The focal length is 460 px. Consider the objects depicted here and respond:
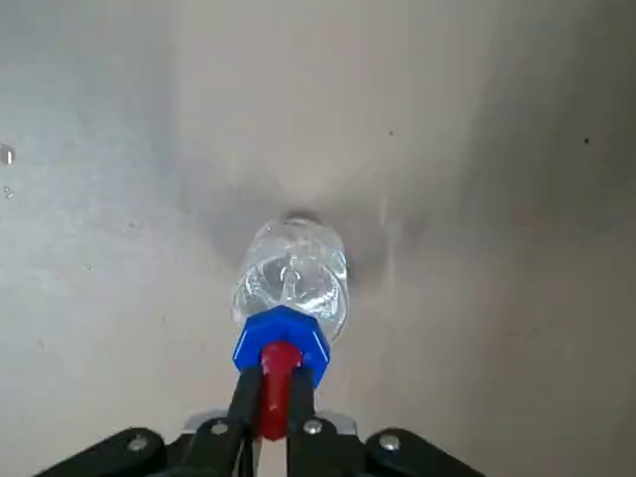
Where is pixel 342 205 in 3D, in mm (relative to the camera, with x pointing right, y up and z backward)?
(14, 19, -260)

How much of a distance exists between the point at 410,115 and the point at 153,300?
7.37 inches

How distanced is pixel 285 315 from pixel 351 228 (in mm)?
102

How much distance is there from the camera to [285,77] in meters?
0.240

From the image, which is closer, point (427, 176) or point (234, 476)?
point (234, 476)

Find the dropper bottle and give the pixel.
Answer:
(288, 287)

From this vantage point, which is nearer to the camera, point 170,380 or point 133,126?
point 133,126

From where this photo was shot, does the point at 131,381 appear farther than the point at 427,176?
Yes

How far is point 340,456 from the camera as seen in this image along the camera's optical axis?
0.323ft

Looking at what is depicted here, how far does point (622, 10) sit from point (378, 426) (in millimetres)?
271

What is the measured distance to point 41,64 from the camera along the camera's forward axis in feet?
0.799

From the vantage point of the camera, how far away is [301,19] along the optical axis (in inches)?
9.11

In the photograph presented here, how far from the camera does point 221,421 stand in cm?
11.2

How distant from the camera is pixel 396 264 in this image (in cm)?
27.0

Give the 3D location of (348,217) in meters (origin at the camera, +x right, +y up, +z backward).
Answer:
(0.017, 0.012, -0.262)

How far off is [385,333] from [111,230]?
17.7 cm

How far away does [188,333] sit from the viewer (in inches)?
11.41

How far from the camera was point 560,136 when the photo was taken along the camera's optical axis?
0.801ft
